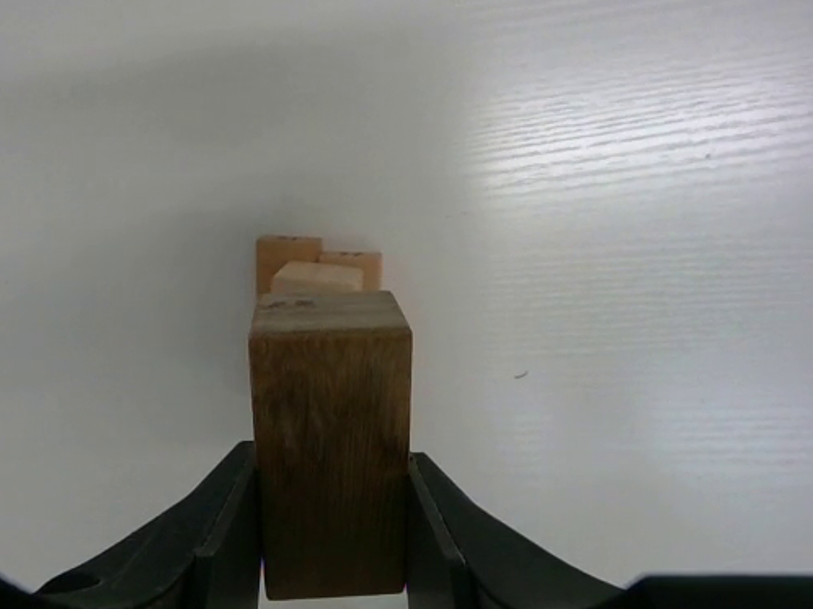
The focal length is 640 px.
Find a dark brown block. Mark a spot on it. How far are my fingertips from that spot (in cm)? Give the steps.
Where the fingertips would meet: pixel (331, 461), depth ≈ 14.9 cm
Dark brown block: pixel (328, 355), depth ≈ 11.8 cm
Ahead = object depth − fingertip depth = 11.8 − 14.9 = -3.1 cm
Right of the fingertips ≈ 0.0 cm
Down from the fingertips ≈ -2.4 cm
Distance = √(ahead² + right² + down²) = √((-3.1)² + 0.0² + (-2.4)²) = 3.9 cm
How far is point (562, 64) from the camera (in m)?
0.231
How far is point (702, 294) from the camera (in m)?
0.250
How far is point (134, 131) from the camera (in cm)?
26.0
